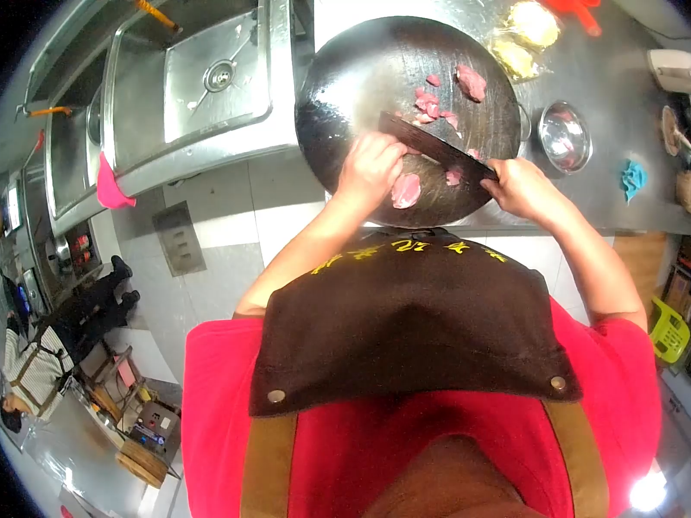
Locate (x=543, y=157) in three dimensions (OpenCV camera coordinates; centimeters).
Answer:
(39.8, -21.6, 40.2)

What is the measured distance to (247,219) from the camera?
1.306m

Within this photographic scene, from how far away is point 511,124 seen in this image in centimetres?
34.5

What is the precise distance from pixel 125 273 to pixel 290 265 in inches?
73.52

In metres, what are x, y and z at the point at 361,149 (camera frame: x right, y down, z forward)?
(0.020, -0.149, 0.341)

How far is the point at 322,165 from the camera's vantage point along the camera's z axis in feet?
1.295

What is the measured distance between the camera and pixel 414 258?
0.230 metres

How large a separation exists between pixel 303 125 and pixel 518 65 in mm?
414

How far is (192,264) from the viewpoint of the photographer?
140.8cm

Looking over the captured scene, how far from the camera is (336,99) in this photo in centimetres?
35.4

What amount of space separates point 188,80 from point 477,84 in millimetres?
804

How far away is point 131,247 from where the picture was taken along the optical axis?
136.2 centimetres

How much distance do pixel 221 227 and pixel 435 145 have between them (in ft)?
4.065

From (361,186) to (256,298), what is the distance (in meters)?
0.197

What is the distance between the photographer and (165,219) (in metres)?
1.319

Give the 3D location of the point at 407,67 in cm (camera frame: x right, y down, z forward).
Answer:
(8.9, -30.0, 32.4)

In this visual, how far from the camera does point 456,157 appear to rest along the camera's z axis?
0.372 metres
